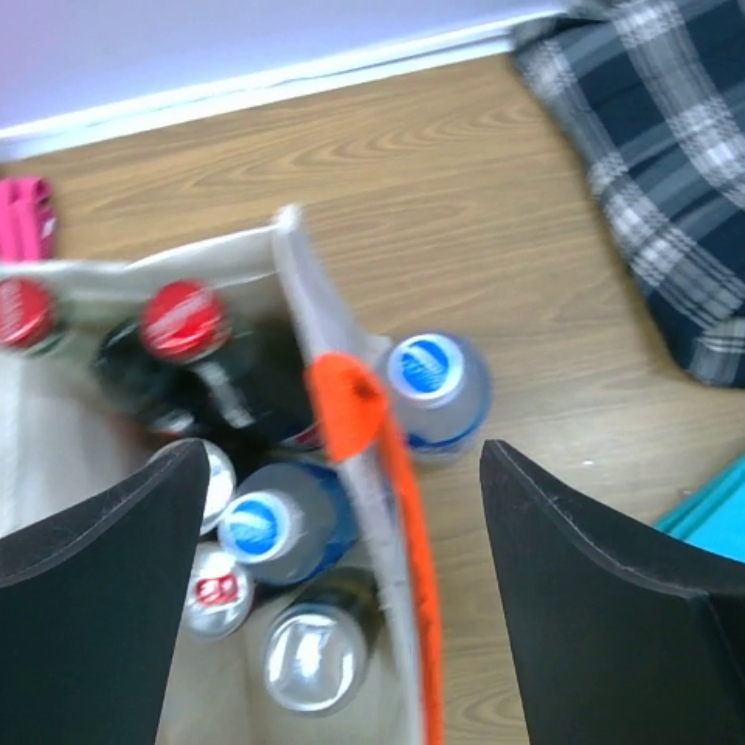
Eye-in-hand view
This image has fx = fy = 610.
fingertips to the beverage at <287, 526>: 0.127 meters
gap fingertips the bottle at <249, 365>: 0.111 meters
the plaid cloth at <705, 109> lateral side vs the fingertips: Right
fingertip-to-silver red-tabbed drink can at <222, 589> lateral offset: Left by 0.073 meters
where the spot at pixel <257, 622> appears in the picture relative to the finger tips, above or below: Below
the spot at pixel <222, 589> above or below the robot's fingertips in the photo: Below
